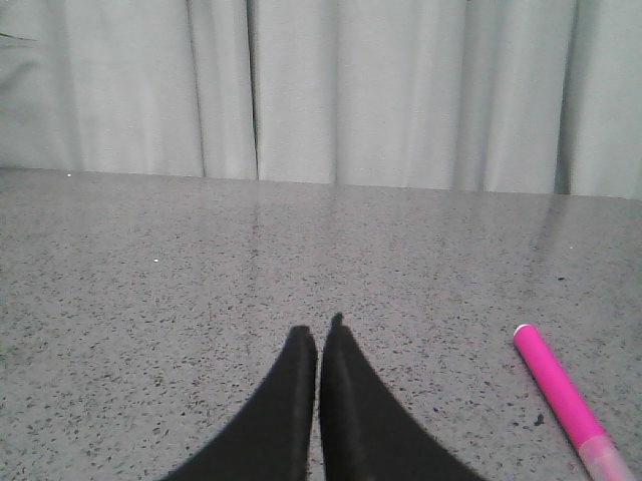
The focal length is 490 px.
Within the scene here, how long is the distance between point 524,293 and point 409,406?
0.172 metres

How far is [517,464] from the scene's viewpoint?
0.733 ft

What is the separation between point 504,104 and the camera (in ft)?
2.072

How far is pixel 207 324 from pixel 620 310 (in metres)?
0.294

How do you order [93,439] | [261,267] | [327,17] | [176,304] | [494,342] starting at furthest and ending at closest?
[327,17] > [261,267] > [176,304] > [494,342] > [93,439]

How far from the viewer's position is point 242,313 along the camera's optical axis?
336 mm

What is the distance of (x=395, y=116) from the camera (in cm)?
65.2

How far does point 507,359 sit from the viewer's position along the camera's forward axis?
0.981ft

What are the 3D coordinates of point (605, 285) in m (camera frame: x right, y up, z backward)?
(0.228, -0.052, -0.402)

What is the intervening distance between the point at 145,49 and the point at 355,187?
31.6 centimetres

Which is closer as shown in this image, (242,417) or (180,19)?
(242,417)

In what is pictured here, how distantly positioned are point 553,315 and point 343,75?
42.0cm

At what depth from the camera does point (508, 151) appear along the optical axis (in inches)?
25.61

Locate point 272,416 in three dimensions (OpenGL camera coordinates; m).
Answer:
(-0.008, -0.030, -0.076)

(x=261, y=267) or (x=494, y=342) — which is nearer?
(x=494, y=342)

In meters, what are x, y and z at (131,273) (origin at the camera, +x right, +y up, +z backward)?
(-0.148, -0.041, -0.388)

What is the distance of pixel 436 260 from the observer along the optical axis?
0.437 meters

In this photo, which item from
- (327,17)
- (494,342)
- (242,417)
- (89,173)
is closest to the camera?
(242,417)

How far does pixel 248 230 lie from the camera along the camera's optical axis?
48.3 cm

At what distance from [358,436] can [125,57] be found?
26.03 inches

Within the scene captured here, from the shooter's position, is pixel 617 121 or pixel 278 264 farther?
pixel 617 121

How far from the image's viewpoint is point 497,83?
632 millimetres

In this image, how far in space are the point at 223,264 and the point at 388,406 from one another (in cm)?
34.1
